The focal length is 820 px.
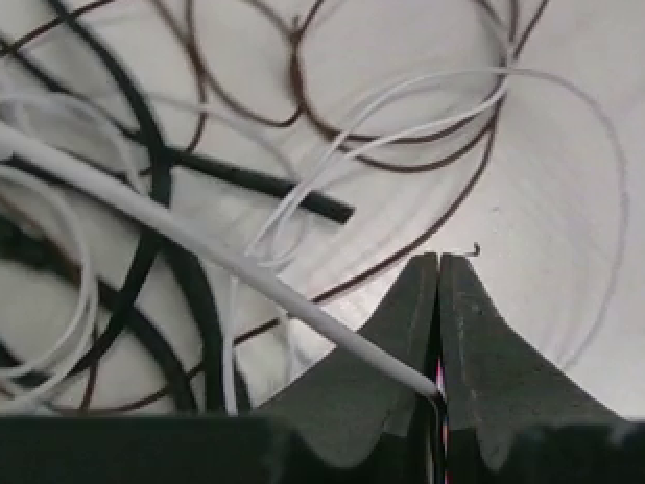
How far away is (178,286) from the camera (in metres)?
0.229

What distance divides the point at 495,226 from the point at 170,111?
0.330 feet

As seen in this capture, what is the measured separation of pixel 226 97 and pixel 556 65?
10.6 centimetres

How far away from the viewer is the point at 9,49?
0.238 meters

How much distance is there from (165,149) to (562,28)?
134 millimetres

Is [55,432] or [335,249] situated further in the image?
[335,249]

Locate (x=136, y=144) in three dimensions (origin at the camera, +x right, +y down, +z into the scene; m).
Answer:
(-0.051, -0.028, 0.237)

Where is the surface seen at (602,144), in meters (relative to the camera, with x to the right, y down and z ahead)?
(0.090, -0.031, 0.253)

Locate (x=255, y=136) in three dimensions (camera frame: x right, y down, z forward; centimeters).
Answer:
(-1.9, -3.1, 24.2)

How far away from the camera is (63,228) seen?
0.229 m

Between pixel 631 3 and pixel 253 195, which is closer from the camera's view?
pixel 253 195

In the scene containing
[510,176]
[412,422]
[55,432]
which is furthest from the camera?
[510,176]

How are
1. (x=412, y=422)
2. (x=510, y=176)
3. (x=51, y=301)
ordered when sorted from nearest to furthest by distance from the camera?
(x=412, y=422) < (x=51, y=301) < (x=510, y=176)

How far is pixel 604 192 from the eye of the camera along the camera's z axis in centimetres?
24.9

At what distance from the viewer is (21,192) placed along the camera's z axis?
0.755ft

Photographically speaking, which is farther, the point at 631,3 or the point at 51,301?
the point at 631,3

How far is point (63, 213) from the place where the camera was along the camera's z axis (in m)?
0.226

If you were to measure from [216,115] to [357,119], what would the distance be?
4.1 centimetres

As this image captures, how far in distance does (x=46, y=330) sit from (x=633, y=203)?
6.83 inches

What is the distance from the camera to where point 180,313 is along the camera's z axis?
22.8cm

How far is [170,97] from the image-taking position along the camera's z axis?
0.241 metres

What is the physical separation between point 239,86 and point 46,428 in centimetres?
21.5

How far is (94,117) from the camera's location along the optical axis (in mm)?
235
